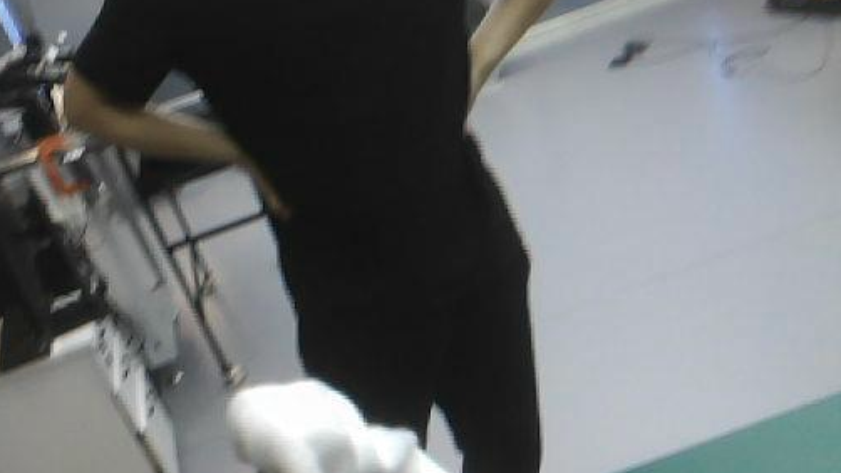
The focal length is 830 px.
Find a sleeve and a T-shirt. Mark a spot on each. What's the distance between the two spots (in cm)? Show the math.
Sleeve: pixel (124, 57), depth ≈ 97.3 cm
T-shirt: pixel (322, 46), depth ≈ 92.1 cm
Gap across the image ≈ 23.1 cm
Depth gap = 97.3 − 92.1 = 5.2 cm
Straight-line distance = √(gap across the image² + depth gap²) = √(23.1² + 5.2²) = 23.7 cm
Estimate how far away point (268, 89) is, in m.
0.95
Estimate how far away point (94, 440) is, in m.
2.36
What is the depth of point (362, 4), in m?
0.91
